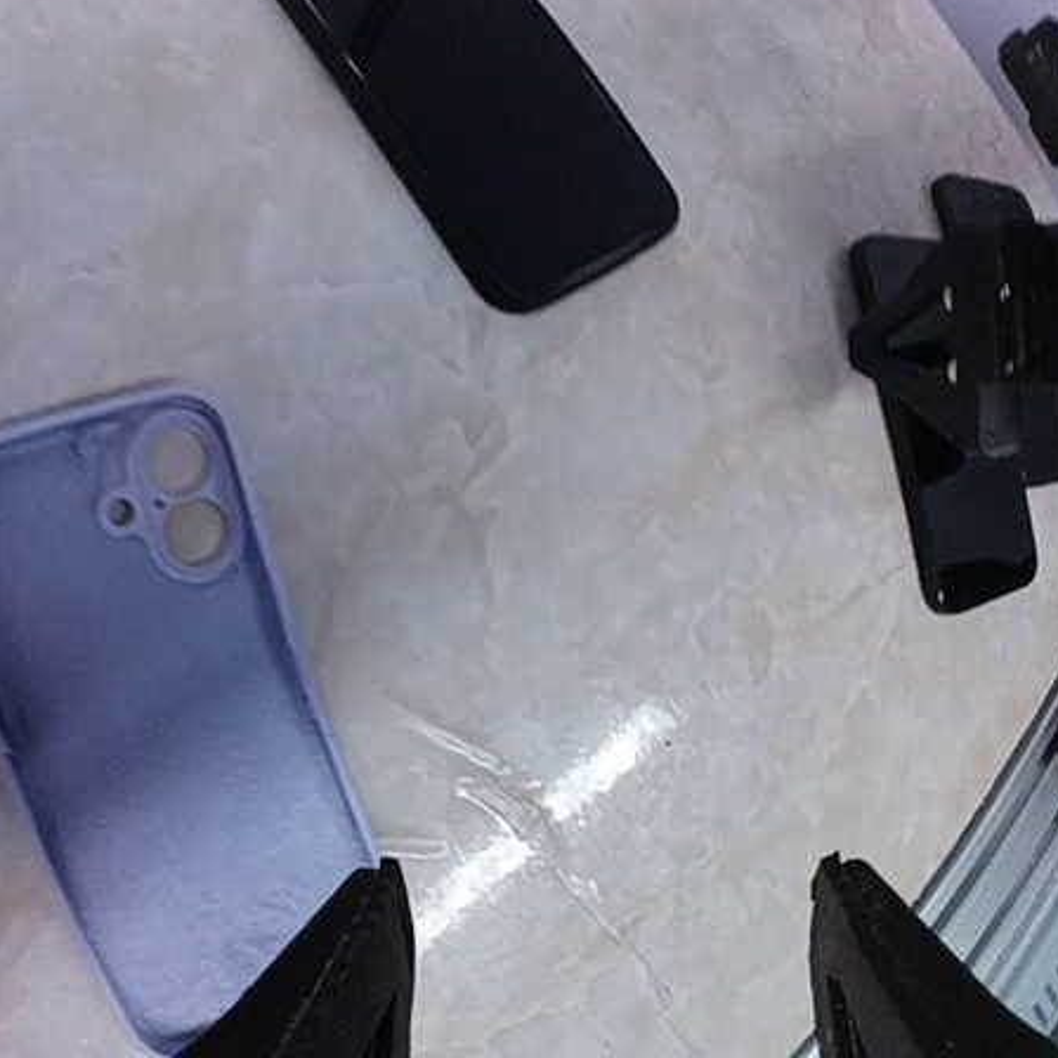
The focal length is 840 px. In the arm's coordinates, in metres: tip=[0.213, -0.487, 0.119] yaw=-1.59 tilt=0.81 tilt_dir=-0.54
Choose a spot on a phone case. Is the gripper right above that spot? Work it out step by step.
Phone case: at (138, 667)
Where the gripper would land: (394, 795)
Gap right in the image ≈ -0.063 m
Gap up in the image ≈ 0.030 m
Image right, in the arm's axes = (cos(yaw), sin(yaw)) = (cos(-1.59), sin(-1.59)) = (-0.019, -1.000)
Image up, in the arm's axes = (-sin(yaw), cos(yaw)) = (1.000, -0.019)
Move = gap right * image right + gap up * image up = -0.063 * (-0.019, -1.000) + 0.030 * (1.000, -0.019) = (0.031, 0.062) m
Target = tip + move = (0.213, -0.487) + (0.031, 0.062) = (0.244, -0.425) m
Distance to move = sqrt(0.031^2 + 0.062^2) = 0.069 m
Lined up (within 0.02 m)? 0.069 >= 0.02, so no
